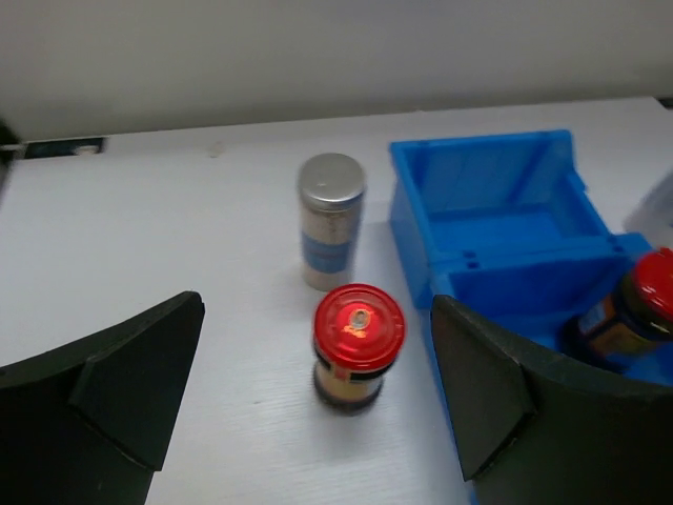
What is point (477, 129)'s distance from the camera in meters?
0.616

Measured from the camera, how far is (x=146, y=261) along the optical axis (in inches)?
18.48

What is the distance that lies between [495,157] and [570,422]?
0.440 m

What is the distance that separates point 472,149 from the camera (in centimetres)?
43.9

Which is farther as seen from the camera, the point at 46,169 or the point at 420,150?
the point at 46,169

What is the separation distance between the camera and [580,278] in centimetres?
38.6

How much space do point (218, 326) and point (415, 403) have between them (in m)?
0.211

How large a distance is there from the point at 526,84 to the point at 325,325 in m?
0.575

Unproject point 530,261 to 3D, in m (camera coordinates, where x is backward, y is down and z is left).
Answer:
(-0.351, 0.004, -0.173)

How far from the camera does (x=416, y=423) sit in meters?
0.381

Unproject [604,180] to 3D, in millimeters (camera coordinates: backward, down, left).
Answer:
(-565, -105, -381)

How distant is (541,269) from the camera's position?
36.0 cm

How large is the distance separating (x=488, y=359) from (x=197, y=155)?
54.6 cm

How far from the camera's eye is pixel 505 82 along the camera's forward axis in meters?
0.637

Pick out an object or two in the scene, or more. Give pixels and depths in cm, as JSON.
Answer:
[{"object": "red-capped bottle", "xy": [358, 342], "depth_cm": 28.1}]

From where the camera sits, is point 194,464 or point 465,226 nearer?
point 194,464

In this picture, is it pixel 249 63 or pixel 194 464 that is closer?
pixel 194 464

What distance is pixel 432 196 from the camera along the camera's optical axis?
493 mm
